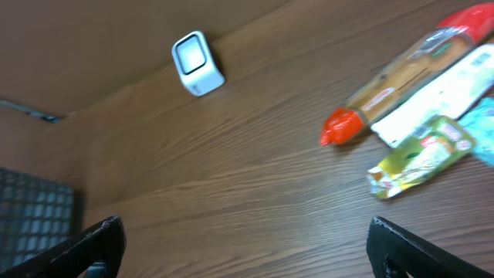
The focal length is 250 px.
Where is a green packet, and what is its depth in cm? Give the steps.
Pixel: (440, 142)
Opposite edges: (405, 139), (430, 177)
Size in the image = sqrt((430 - 405)**2 + (177 - 139)**2) = 45 px
Real size ~ 6.0 cm
Distance from the camera = focal length * real size / size in the image = 250 * 6.0 / 45 = 33.3 cm
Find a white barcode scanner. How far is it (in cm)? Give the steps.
Pixel: (201, 76)
Opposite edges: (183, 38), (209, 92)
Size in the image = sqrt((209 - 183)**2 + (92 - 38)**2) = 60 px
Real size ~ 14.1 cm
Distance from the camera = focal length * real size / size in the image = 250 * 14.1 / 60 = 58.8 cm
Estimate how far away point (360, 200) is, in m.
0.396
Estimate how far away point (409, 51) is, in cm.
39.3
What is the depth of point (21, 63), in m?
0.708
